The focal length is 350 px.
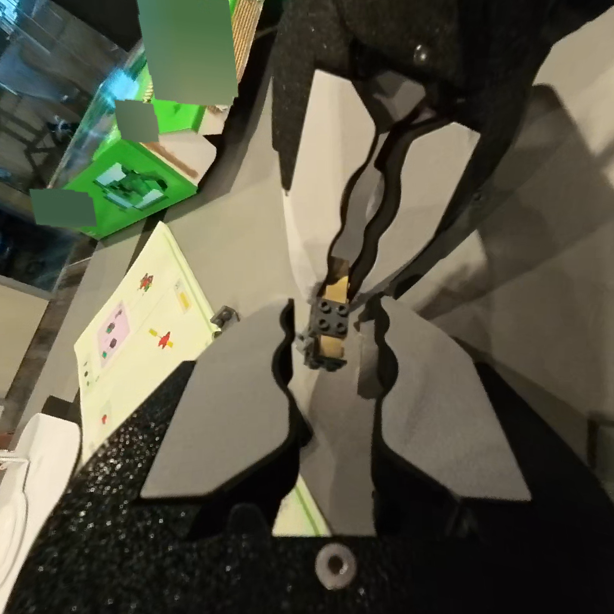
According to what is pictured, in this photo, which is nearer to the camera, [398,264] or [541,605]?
[541,605]

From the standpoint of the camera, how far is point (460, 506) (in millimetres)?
58

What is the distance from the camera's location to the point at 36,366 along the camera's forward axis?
2860 mm

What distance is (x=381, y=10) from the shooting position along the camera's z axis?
0.112m

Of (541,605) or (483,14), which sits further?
(483,14)

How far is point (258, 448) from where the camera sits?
70 millimetres

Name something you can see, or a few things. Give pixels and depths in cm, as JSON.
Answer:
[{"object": "green lego box", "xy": [133, 184], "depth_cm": 37.3}, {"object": "white tray", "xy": [8, 516], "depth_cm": 33.8}, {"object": "instruction booklet", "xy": [142, 327], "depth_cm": 32.8}, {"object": "grey table", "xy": [589, 224], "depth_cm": 12.5}]

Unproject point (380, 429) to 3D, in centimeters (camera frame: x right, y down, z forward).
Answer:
(1.6, 2.7, 7.3)

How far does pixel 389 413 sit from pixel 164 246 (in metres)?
0.341

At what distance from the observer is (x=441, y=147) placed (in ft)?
0.434

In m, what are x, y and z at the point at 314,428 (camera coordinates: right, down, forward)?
(0.004, 0.062, 0.169)

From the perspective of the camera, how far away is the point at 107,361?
348mm

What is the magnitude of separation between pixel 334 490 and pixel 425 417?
9.5 centimetres

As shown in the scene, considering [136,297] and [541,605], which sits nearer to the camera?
[541,605]

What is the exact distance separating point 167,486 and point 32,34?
14.018ft

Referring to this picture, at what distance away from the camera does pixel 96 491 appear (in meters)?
0.064

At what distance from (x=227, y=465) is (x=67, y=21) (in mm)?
4111

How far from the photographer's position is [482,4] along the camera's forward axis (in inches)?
4.40
